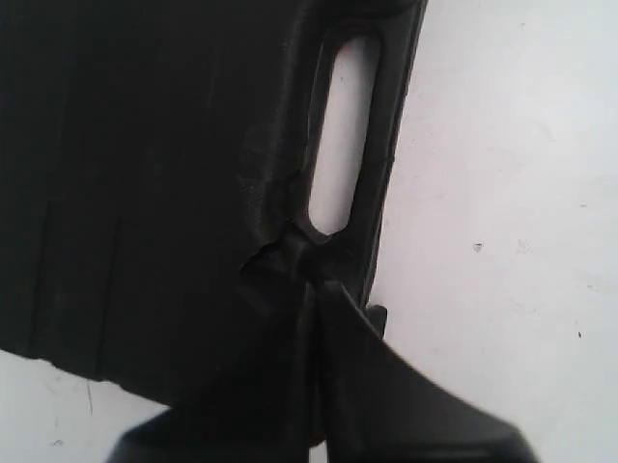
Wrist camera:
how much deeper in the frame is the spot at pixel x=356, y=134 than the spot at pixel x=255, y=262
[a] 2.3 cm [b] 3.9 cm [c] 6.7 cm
b
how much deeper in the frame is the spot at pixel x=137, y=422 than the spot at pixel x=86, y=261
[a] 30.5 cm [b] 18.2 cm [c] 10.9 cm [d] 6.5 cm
d
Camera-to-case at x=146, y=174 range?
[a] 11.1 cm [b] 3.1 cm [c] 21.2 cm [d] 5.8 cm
c
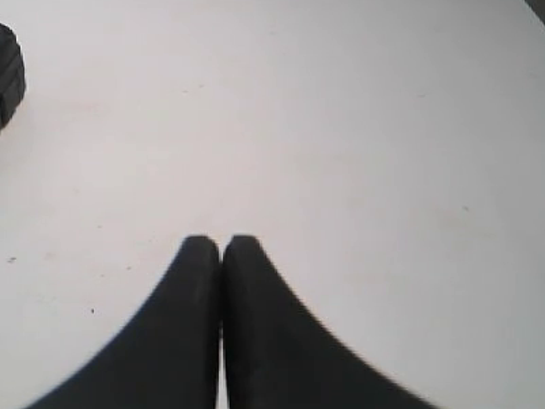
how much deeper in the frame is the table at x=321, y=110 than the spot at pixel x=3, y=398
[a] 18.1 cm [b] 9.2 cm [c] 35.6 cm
a
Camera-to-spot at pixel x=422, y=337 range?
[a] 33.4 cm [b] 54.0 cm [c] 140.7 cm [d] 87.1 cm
a
